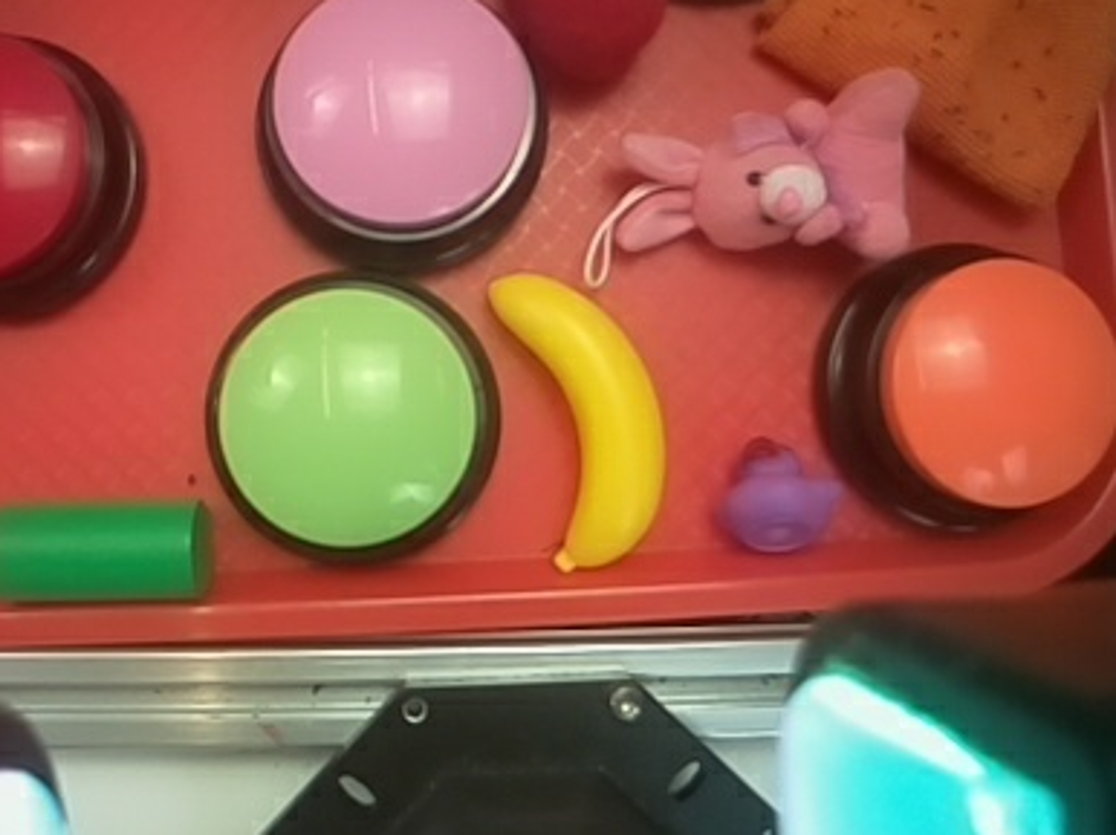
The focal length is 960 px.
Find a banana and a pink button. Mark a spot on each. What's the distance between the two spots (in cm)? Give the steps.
Banana: at (599, 405), depth ~ 27.7 cm
Pink button: at (400, 108), depth ~ 26.8 cm
Difference in the image plane ~ 10.2 cm
Depth difference = 27.7 - 26.8 = 0.9 cm
Total distance = sqrt(difference in the image plane**2 + depth difference**2) = sqrt(10.2**2 + 0.9**2) = 10.2 cm
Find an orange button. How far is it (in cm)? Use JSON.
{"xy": [1001, 382], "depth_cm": 26.4}
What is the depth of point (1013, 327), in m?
0.265
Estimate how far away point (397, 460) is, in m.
0.266
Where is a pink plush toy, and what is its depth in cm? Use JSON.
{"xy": [790, 180], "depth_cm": 26.3}
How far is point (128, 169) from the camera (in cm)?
28.8
